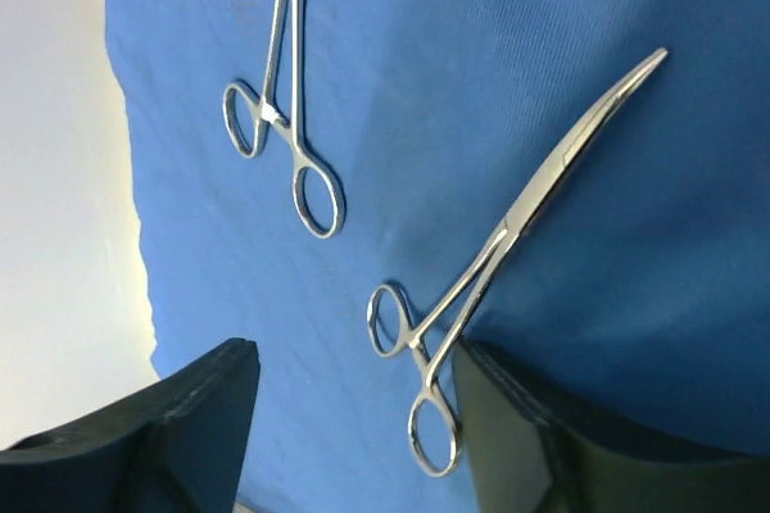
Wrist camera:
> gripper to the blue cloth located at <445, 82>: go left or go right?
Right
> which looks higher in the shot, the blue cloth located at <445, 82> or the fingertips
The blue cloth located at <445, 82>
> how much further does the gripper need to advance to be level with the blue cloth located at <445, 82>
2.7 centimeters
